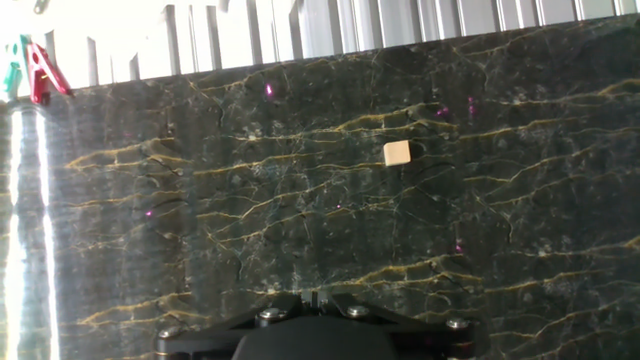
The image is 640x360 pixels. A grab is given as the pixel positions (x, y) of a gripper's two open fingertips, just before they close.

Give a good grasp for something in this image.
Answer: [[377, 156], [413, 152]]

